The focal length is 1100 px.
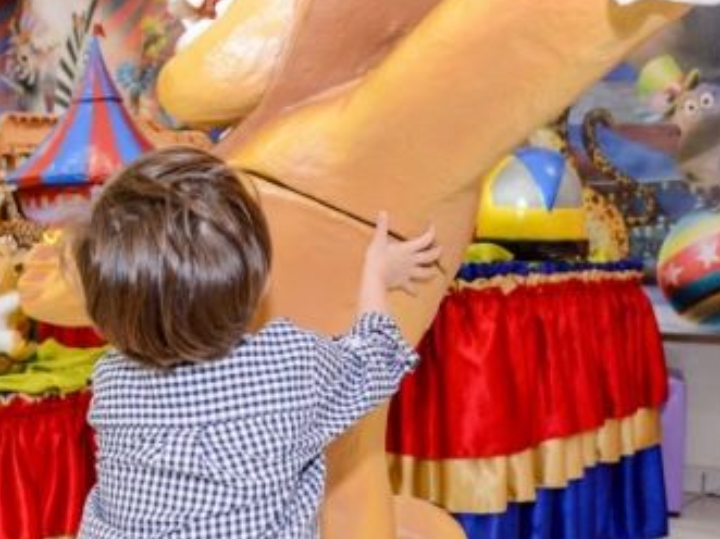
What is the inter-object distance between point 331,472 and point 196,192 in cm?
49

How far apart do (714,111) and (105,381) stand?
10.6 ft

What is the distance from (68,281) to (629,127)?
314 centimetres

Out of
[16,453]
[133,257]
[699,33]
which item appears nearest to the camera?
[133,257]

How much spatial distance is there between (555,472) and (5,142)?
1.69 m

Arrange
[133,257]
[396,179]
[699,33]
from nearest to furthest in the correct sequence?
[133,257] → [396,179] → [699,33]

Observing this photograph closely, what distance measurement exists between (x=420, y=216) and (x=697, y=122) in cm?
289

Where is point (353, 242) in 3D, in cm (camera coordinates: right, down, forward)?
(-1, -3, 136)

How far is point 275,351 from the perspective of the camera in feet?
3.67

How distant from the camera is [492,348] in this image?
8.38 feet

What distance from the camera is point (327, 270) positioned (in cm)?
137

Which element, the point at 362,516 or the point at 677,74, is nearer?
the point at 362,516

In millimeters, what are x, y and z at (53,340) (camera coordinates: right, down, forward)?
(-826, 188, 2883)

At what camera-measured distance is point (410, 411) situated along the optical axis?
2.52 metres

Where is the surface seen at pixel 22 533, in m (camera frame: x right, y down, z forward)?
(-0.68, 0.53, 2.12)

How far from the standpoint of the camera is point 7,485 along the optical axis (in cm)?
211

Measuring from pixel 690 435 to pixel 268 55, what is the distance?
326cm

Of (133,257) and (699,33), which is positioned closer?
(133,257)

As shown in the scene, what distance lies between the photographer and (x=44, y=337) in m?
2.98

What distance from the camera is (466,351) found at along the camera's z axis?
2.52 metres

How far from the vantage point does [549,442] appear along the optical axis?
2.72 m

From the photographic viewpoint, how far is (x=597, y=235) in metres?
4.11

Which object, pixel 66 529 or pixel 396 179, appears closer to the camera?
pixel 396 179
